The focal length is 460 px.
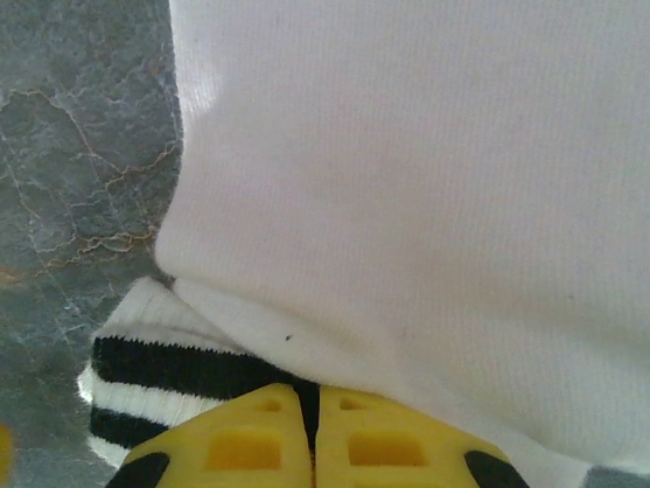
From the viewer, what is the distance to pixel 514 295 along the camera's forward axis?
0.250ft

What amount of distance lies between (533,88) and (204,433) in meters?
0.072

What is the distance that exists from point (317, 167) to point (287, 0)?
2.8cm

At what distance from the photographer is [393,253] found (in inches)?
3.21

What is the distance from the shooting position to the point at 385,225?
0.266 ft

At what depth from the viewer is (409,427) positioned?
0.071m

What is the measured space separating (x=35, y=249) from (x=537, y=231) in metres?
0.115

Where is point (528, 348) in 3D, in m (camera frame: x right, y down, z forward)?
(0.033, 0.017, 0.076)

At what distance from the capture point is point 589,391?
7.4cm

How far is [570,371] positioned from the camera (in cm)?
7.5

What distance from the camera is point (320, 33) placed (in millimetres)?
74

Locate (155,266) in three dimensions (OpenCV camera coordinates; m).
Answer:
(-0.039, 0.005, 0.105)

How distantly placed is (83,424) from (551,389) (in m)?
0.132

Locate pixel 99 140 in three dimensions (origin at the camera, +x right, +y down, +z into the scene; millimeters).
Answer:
(-48, -22, 95)

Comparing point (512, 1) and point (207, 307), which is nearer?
point (512, 1)

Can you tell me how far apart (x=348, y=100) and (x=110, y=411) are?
0.077 m

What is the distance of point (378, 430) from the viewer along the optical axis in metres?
0.072

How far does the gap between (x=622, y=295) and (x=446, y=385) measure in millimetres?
31

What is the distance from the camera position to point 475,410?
3.13 inches
